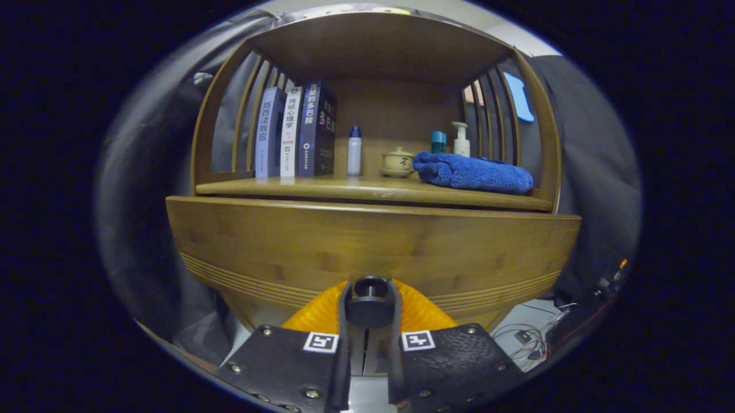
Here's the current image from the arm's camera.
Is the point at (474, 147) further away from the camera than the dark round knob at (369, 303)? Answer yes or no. yes
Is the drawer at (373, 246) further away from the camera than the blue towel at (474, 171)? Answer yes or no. no
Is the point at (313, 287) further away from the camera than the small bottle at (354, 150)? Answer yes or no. no
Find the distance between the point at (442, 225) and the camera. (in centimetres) 13.5 centimetres
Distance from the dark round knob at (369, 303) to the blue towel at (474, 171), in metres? 0.214 metres
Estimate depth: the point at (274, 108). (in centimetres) 30.5 centimetres
